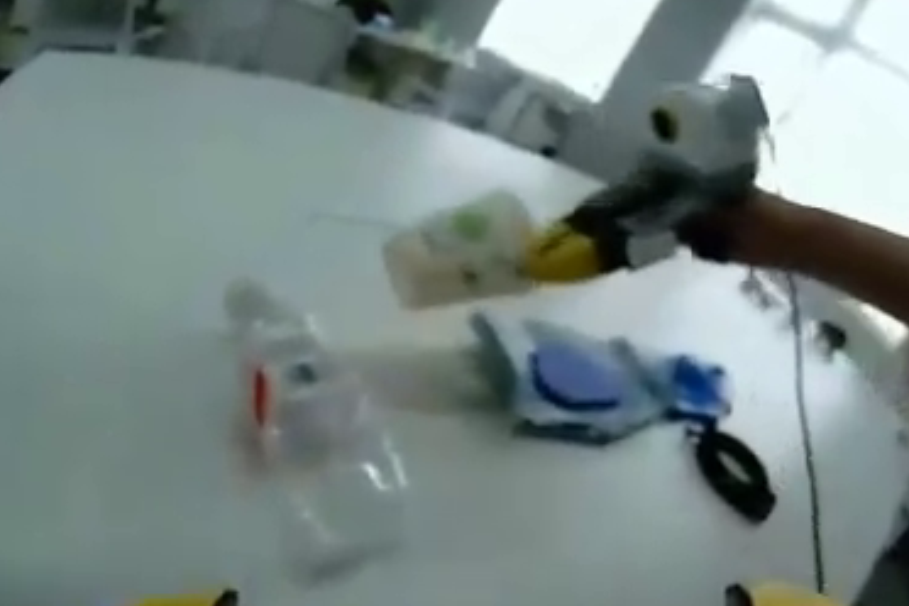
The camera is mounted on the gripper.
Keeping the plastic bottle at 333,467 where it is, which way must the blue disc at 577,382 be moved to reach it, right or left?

Left

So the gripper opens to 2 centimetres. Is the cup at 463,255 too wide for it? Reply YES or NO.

YES

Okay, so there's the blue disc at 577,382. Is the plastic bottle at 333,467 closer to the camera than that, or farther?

Closer

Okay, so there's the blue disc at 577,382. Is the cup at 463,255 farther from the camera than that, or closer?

Closer

